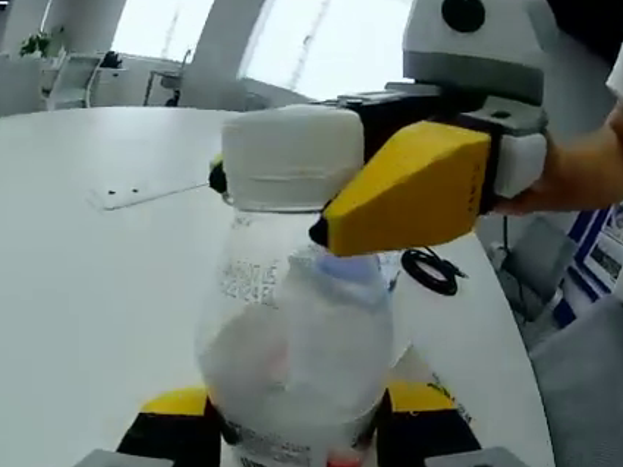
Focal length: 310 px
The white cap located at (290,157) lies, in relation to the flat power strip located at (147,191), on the right side of it in the image.
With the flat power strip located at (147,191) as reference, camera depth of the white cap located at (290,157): closer.
